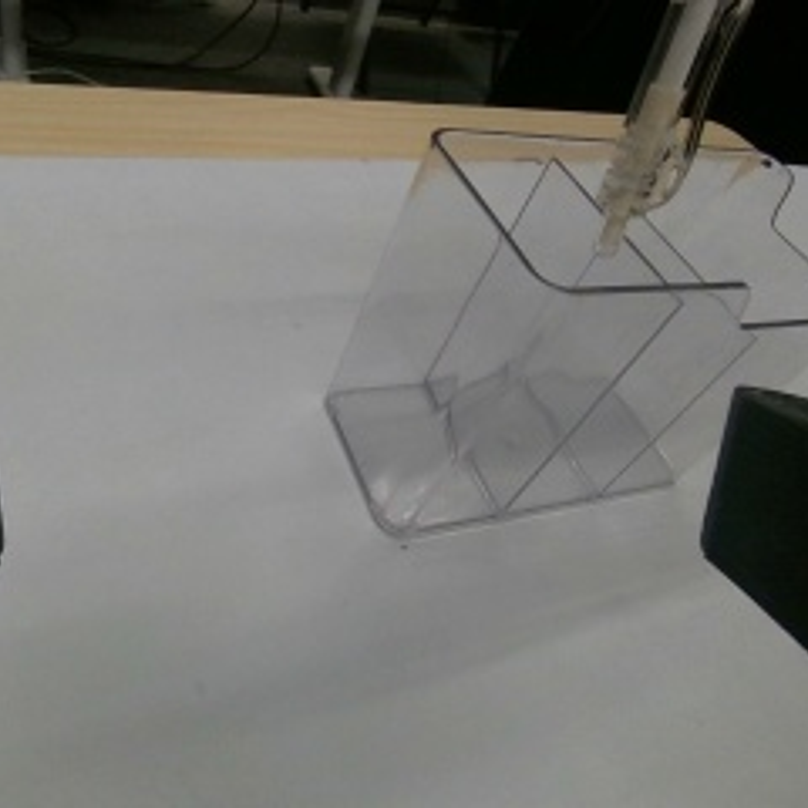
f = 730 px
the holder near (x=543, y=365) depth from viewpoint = 170 millimeters.
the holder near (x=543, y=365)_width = 144 millimeters.
